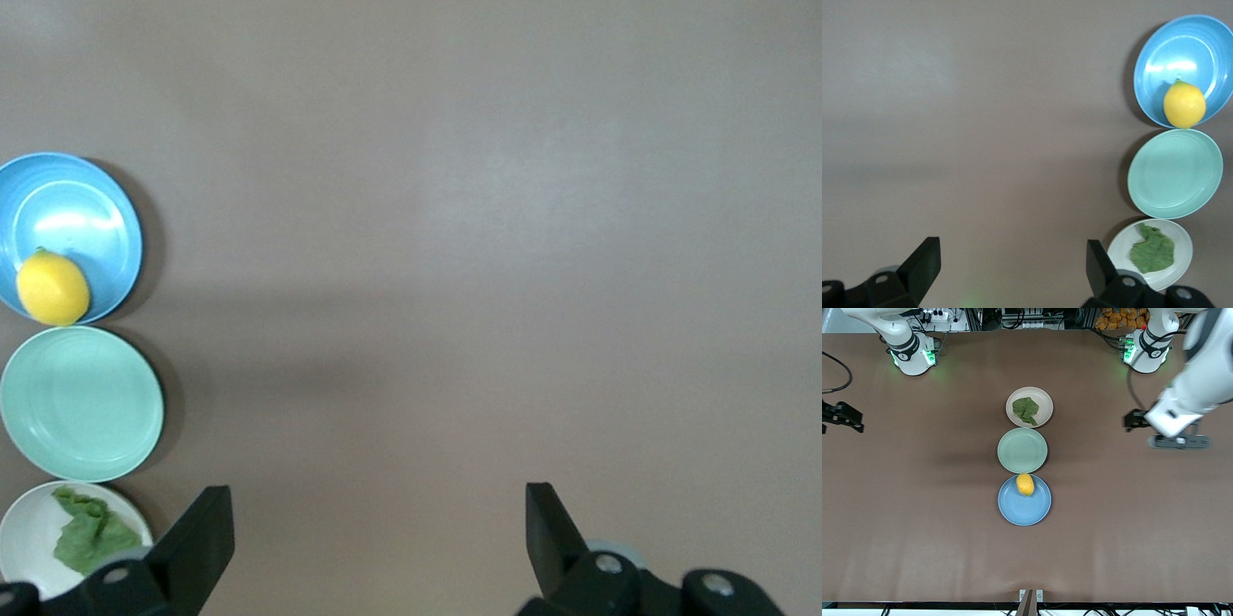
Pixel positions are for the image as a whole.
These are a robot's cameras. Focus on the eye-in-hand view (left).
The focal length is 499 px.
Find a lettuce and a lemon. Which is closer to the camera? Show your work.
Lettuce: at (87, 533), depth ≈ 61.5 cm
Lemon: at (53, 286), depth ≈ 53.8 cm
Depths: 53.8 < 61.5
Closer: lemon
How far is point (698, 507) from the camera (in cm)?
61.5
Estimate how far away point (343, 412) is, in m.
0.61
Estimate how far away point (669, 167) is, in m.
0.56
